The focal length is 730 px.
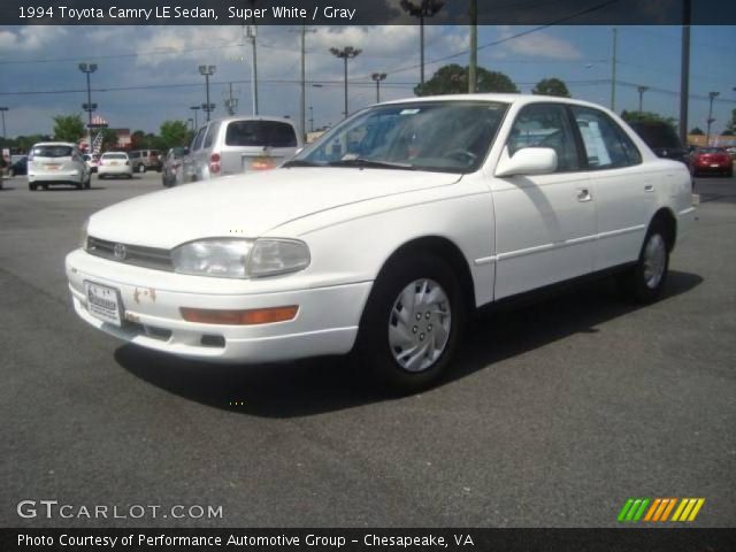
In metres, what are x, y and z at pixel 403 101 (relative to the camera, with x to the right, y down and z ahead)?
(0.24, -1.18, 4.96)

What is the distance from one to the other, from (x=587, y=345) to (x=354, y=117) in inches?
85.9

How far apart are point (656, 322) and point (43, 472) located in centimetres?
409

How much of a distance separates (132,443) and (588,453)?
75.8 inches

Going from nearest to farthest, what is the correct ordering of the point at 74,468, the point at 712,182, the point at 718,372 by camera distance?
the point at 74,468, the point at 718,372, the point at 712,182

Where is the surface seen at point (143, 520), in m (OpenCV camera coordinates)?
(-0.77, 0.84, 2.52)

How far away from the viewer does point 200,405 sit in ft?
11.7

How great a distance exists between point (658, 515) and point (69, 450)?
7.66ft

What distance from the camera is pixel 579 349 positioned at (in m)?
4.58

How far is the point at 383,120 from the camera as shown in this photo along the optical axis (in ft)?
15.6

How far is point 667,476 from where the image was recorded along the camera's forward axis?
2.85 metres

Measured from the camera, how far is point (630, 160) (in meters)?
5.44

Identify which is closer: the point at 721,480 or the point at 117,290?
the point at 721,480

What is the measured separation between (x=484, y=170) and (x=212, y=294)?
1758 mm

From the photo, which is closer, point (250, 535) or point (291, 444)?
point (250, 535)

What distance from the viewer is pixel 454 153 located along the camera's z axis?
4.25m

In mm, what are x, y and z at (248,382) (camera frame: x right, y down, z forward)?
(-635, 568, 3918)

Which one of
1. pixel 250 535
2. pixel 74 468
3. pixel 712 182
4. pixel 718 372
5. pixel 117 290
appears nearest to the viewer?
pixel 250 535

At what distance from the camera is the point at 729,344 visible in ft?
15.3

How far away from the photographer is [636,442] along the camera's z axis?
3.17 metres

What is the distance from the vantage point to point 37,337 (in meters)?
4.85

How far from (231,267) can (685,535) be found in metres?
2.04
